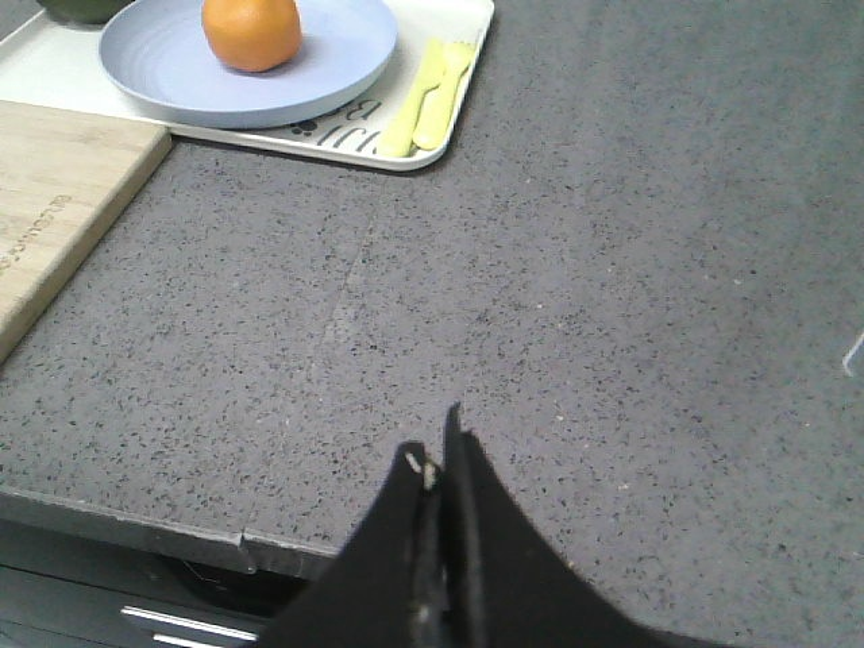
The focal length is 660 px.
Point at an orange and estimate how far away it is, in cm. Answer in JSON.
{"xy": [253, 34], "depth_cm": 48.5}
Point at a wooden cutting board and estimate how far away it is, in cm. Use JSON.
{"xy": [73, 168], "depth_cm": 43.9}
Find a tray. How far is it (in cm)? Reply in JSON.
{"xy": [49, 60], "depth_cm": 54.7}
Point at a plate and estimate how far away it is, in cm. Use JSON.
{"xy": [157, 57], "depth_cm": 53.8}
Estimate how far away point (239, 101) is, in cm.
50.6
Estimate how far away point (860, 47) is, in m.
0.58
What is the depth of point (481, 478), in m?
0.10
